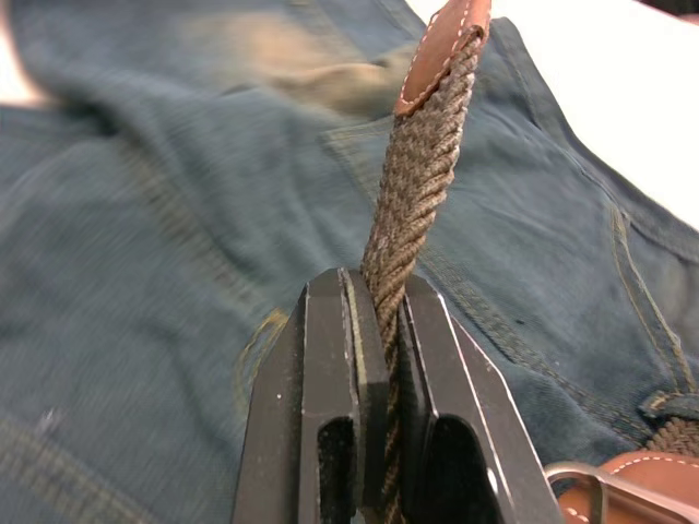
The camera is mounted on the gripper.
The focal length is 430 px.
What depth would a depth sensor at the camera report for the spot at pixel (31, 460)? Report lengths in cm. No need to be exact. Leave out the unit.
Answer:
13
Give me the depth of the spot at pixel (172, 179). Report lengths in cm. No need to be exact. Leave out the unit.
Answer:
20
In this picture, how far from the camera is the spot at pixel (415, 352)? Report lengths in cm. No need to be exact. Leave out the unit.
Answer:
7
Is the spot at pixel (618, 189) nearer than 40 centimetres to the camera or not? Yes or no?
Answer:
yes
Estimate, in the real 3D scene, the distance from the spot at pixel (415, 352) to the spot at pixel (31, 460). Report lengths in cm. No need to be exact. Leave out the unit.
Answer:
13
For this image, determine the depth of the spot at pixel (144, 373). Report lengths in cm. No need to be exact. Leave out the unit.
Answer:
15
Tell me the distance from the viewpoint to the spot at pixel (142, 152). Report lengths in cm. No need to be exact. Leave out the unit.
Answer:
20
